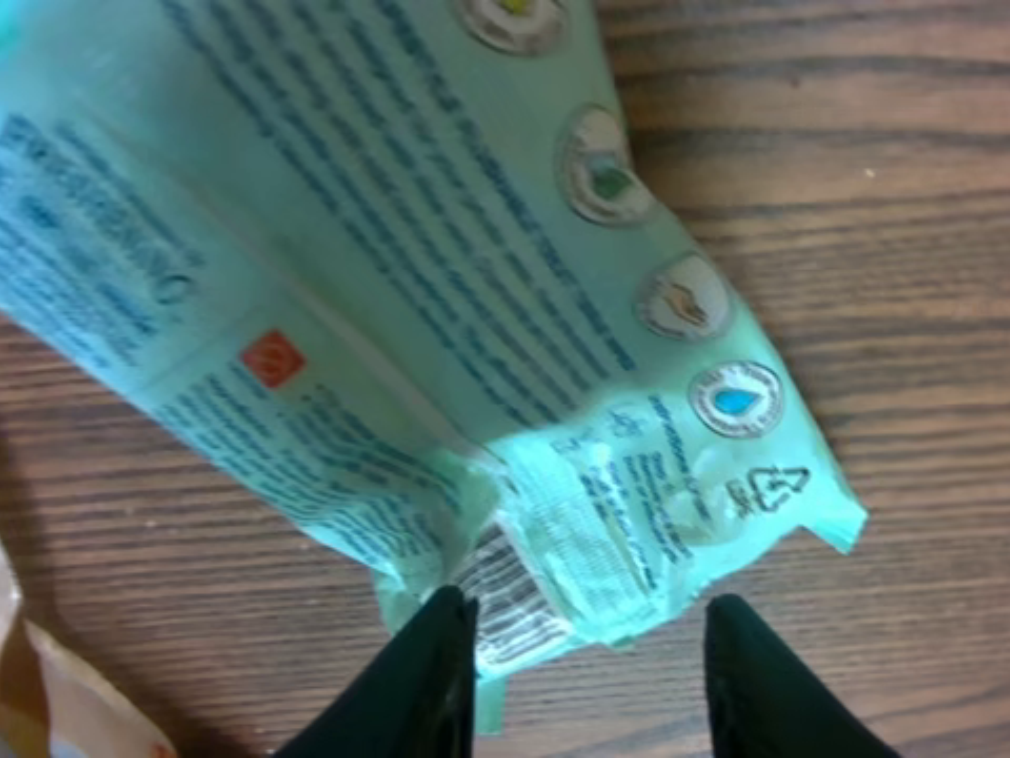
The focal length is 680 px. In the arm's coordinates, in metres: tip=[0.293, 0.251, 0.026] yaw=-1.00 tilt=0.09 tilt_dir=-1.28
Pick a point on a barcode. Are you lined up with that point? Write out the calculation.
Barcode: at (522, 628)
Spot straight below the gripper: (599, 546)
Offset right in the image ≈ -0.013 m
Offset up in the image ≈ -0.015 m
Image right, in the arm's axes = (cos(yaw), sin(yaw)) = (cos(-1.00), sin(-1.00)) = (0.540, -0.841)
Image up, in the arm's axes = (-sin(yaw), cos(yaw)) = (0.841, 0.540)
Move = offset right × image right + offset up × image up = -0.013 × (0.540, -0.841) + (-0.015) × (0.841, 0.540) = (-0.020, 0.003) m
Target = tip + move = (0.293, 0.251) + (-0.020, 0.003) = (0.273, 0.254) m
Length of the move = √((-0.020)² + 0.003²) = 0.02022 m
Lined up (within 0.02 m)? 0.02022 ≥ 0.02, so no
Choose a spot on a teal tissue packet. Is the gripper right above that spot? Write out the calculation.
Teal tissue packet: at (299, 203)
Spot straight below the gripper: (599, 546)
Offset right in the image ≈ -0.037 m
Offset up in the image ≈ 0.056 m
Image right, in the arm's axes = (cos(yaw), sin(yaw)) = (cos(-1.00), sin(-1.00)) = (0.540, -0.841)
Image up, in the arm's axes = (-sin(yaw), cos(yaw)) = (0.841, 0.540)
Move = offset right × image right + offset up × image up = -0.037 × (0.540, -0.841) + 0.056 × (0.841, 0.540) = (0.027, 0.061) m
Target = tip + move = (0.293, 0.251) + (0.027, 0.061) = (0.320, 0.312) m
Length of the move = √(0.027² + 0.061²) = 0.067 m
Lined up (within 0.02 m)? 0.067 ≥ 0.02, so no
